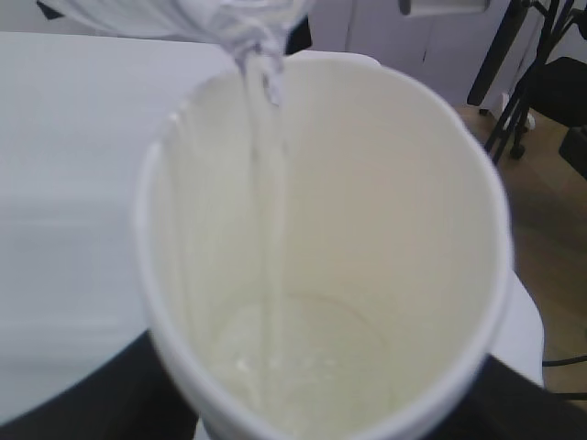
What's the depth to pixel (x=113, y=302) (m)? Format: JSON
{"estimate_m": 0.21}
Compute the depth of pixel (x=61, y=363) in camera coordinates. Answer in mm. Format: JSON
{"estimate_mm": 188}
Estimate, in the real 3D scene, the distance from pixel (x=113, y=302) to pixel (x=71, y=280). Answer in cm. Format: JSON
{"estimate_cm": 3}
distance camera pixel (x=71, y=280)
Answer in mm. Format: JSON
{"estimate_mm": 221}
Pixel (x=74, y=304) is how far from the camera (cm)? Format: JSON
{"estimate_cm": 21}
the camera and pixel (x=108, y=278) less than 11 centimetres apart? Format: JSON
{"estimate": false}
